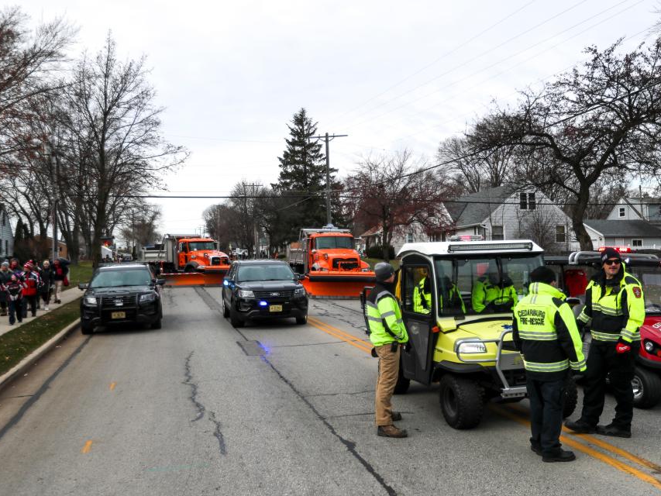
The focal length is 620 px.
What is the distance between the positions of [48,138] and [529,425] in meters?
20.0

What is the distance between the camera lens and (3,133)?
19.1 metres

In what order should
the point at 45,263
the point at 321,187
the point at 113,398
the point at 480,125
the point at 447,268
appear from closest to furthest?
the point at 447,268
the point at 113,398
the point at 45,263
the point at 480,125
the point at 321,187

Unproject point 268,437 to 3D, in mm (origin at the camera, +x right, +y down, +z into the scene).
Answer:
(-630, 1927, 6315)

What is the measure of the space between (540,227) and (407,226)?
987 cm

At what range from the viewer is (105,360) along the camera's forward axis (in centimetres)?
1151

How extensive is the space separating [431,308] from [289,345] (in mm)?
6317

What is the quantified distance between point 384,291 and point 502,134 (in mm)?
23914

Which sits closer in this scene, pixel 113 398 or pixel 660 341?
pixel 660 341

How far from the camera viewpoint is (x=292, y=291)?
15728 mm

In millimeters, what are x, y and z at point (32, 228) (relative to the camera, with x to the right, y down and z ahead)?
(-31550, -2097, 66254)

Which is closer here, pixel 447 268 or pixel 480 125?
pixel 447 268

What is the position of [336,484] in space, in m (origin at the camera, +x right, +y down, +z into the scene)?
(0.05, 1.89, 4.96)

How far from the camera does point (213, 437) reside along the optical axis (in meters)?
6.39

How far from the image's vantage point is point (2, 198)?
23745mm

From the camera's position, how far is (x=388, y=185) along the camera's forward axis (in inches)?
1864

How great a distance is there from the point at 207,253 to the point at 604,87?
2331 centimetres

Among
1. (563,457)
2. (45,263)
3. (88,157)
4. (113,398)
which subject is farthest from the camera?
(88,157)

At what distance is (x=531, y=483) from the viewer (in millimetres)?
4890

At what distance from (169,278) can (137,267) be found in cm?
1652

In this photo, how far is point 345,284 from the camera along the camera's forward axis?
2490cm

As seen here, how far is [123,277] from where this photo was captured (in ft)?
54.8
